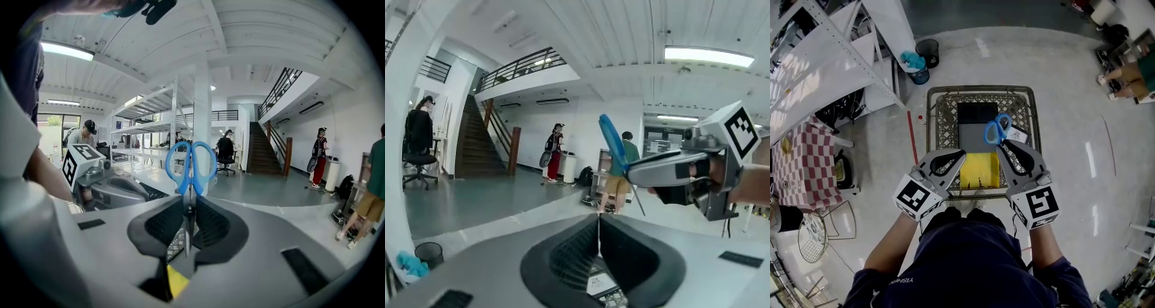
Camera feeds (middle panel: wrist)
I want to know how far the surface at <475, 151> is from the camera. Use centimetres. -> About 315.7 cm from the camera.
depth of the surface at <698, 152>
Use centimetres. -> I'd say 14.3 cm.
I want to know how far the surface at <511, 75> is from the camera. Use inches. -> It's 168.7 in away.
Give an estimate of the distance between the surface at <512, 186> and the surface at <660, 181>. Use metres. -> It comes to 2.846 m.
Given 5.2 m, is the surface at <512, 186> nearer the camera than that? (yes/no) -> Yes.
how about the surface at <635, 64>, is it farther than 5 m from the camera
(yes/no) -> No.
